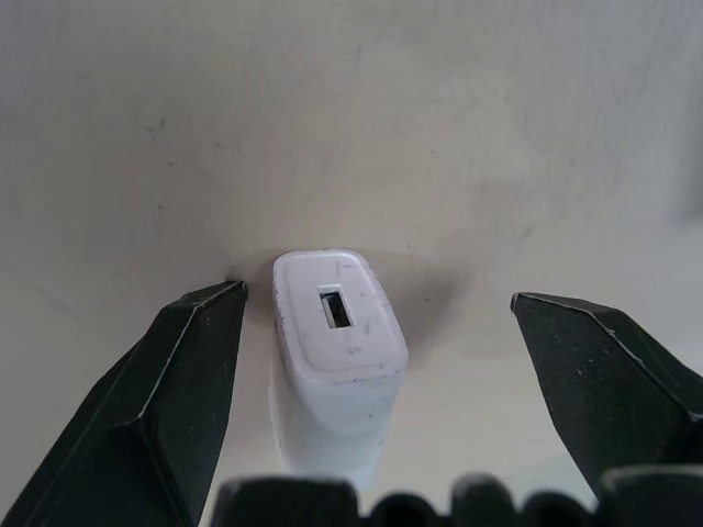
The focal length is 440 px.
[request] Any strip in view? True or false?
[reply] False.
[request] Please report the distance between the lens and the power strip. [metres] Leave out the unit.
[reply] Not visible.
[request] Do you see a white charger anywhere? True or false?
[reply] True.
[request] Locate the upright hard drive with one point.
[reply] Not in the image.
